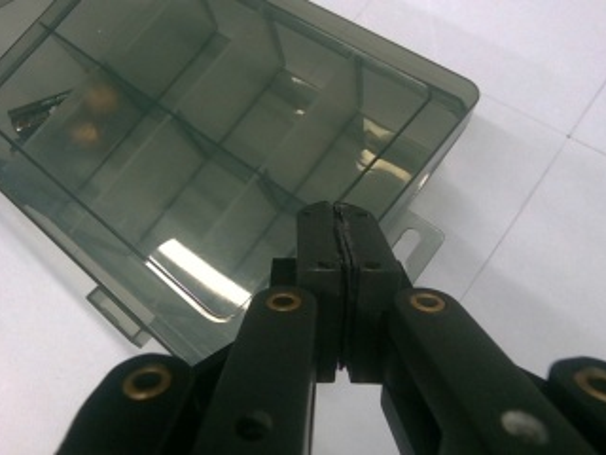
1. farther from camera: pixel x=97, y=410 or pixel x=580, y=309?
Pixel x=580, y=309.
2. I want to know how far pixel x=271, y=249 is from the camera. Answer in metres.
0.186m.
3. What distance is pixel x=599, y=120 from the camera at? Answer in metres.
0.184m.
4. Along the viewing direction, how far away is pixel x=597, y=308? Answer in metres.
0.164m.
5. What is the Euclidean distance between pixel x=580, y=309 and pixel x=582, y=112? Answer in metres.
0.089m.
6. Please report the distance between the lens and pixel x=436, y=201. Answer in metres.
0.184m.
7. How far from the camera would you say pixel x=582, y=112 is? Answer in metres.
0.186m.
